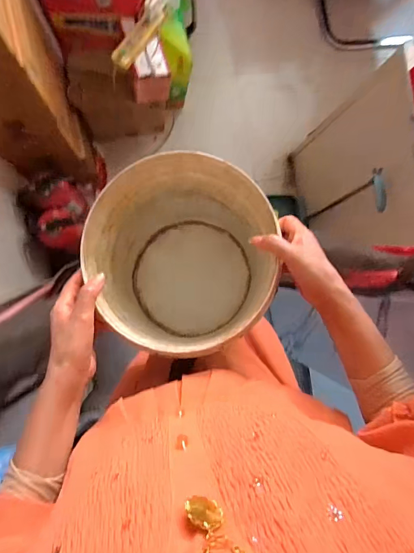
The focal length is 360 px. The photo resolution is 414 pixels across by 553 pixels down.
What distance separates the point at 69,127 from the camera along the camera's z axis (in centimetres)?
117.0

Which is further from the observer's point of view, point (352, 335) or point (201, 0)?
point (201, 0)

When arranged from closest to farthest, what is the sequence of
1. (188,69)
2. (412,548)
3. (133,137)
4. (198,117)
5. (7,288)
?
(412,548) < (7,288) < (188,69) < (133,137) < (198,117)

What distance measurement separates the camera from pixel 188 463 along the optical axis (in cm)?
26.2

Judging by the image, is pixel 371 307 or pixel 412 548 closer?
pixel 412 548

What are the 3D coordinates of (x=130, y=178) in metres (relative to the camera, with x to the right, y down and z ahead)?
(-0.102, -0.130, 0.481)

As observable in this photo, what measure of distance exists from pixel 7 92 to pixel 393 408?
1.125m

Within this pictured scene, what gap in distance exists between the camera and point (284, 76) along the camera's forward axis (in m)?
1.582

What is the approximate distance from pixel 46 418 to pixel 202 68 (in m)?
1.839

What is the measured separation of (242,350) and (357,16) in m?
1.602

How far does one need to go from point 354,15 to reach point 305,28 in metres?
0.246

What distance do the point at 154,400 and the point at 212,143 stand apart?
1735 millimetres

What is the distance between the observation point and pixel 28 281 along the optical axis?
45.10 inches

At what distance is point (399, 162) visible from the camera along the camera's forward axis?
94.5 cm

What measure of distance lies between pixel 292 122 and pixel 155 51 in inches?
30.87

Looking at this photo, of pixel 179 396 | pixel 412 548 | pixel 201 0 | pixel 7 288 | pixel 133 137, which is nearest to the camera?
pixel 412 548

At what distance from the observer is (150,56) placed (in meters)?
1.057

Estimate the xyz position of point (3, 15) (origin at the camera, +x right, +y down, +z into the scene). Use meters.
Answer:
(-0.384, -0.493, 0.681)

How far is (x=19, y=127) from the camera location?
3.356 ft

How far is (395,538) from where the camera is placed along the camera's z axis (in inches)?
7.74

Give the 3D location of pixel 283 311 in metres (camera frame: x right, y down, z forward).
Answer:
(0.268, 0.122, 1.267)

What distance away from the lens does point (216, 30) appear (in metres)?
1.670
